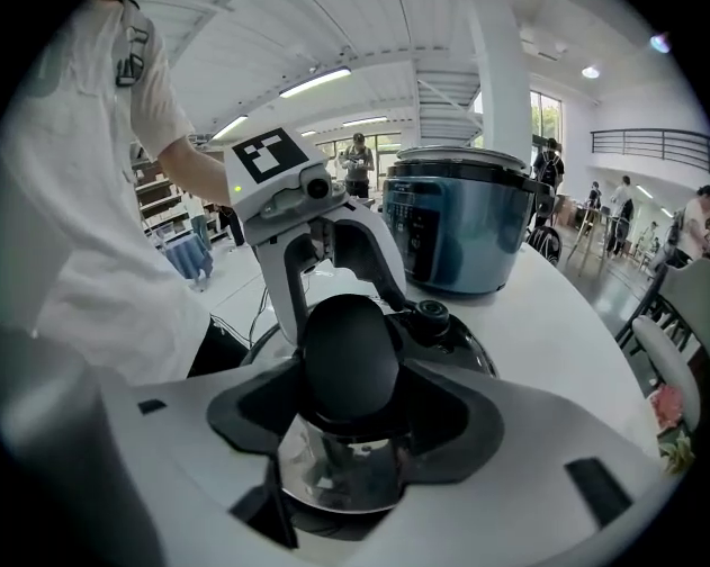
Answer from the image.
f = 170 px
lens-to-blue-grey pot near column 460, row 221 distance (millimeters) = 175
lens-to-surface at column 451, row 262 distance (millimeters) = 207
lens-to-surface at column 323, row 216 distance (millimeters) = 144
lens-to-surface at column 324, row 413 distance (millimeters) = 82
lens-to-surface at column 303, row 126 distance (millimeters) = 3607
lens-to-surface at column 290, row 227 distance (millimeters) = 133
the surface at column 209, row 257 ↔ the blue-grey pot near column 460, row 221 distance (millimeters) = 2637
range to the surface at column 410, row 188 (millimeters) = 193
